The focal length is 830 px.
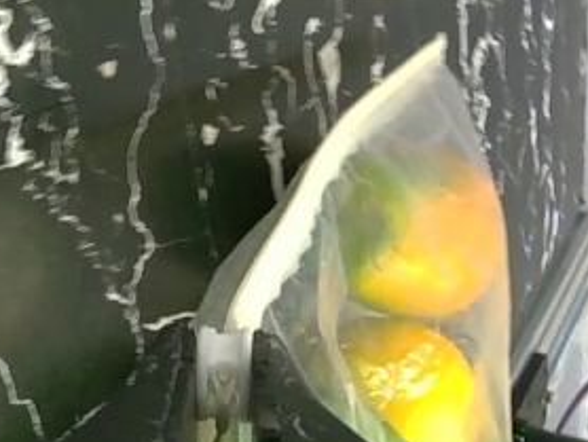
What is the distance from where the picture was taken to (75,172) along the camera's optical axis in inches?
8.12

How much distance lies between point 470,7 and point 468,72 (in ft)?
0.112

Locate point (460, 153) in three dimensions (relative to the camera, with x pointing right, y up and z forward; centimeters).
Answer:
(6.0, 2.5, 30.6)

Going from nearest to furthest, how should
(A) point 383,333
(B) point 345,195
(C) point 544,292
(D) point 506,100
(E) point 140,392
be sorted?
(E) point 140,392, (B) point 345,195, (A) point 383,333, (D) point 506,100, (C) point 544,292

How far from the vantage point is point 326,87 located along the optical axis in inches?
12.46

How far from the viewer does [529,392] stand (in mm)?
620

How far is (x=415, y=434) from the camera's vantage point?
278 millimetres

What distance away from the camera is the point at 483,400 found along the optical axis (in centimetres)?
31.2

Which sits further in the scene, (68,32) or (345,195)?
(345,195)

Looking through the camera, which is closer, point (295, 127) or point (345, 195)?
point (345, 195)

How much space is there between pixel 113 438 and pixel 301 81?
0.720ft

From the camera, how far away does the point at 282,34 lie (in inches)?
11.22

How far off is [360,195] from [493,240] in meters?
0.075

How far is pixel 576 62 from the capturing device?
26.00 inches

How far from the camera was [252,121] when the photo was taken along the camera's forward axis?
0.902ft

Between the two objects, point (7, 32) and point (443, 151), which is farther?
point (443, 151)

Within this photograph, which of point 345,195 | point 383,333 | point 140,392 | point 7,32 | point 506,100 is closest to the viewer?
point 140,392

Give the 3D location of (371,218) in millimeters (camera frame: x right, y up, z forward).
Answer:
(23, 1, 255)

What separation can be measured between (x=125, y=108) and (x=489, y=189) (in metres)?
0.145

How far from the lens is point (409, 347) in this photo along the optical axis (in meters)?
0.284

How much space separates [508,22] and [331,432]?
0.442 m

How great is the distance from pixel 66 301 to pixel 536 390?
0.506m

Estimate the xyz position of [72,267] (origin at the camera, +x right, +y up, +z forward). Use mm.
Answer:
(-57, -12, 210)
